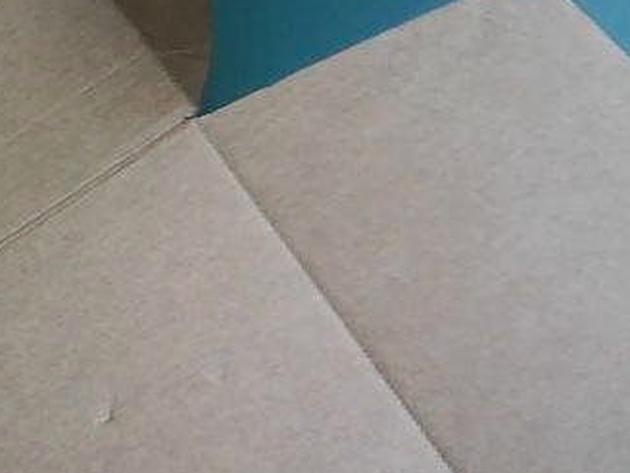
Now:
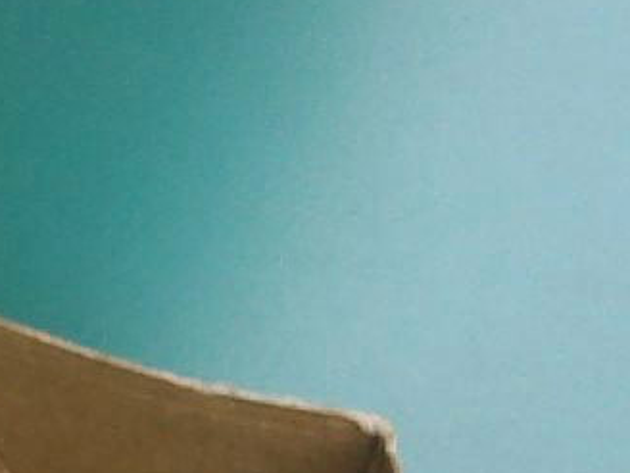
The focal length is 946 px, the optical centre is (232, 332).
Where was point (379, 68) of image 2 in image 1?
out of view
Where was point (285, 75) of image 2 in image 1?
out of view
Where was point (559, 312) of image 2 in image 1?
out of view
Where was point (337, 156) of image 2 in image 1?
out of view
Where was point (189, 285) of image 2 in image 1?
out of view
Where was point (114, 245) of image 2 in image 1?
out of view
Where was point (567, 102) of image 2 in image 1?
out of view
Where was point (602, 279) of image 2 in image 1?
out of view
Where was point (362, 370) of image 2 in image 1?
out of view
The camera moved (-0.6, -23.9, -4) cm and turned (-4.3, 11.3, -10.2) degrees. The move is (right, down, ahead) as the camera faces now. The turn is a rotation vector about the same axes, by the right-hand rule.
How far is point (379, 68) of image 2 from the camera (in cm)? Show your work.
In image 1: out of view, so can't triangulate
Depth by eye ≈ 40.2 cm
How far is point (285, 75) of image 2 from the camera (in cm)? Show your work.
In image 1: out of view, so can't triangulate
Depth by eye ≈ 40.3 cm
